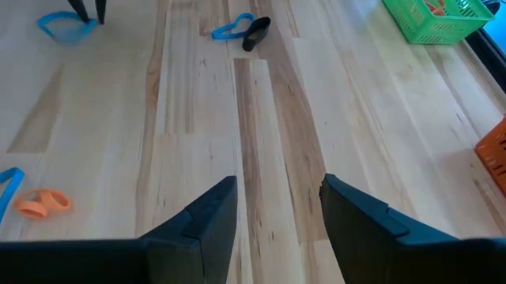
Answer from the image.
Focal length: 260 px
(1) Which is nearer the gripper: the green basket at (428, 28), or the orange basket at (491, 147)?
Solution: orange basket
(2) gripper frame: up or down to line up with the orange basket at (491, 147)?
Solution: down
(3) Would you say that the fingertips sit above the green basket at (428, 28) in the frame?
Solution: no
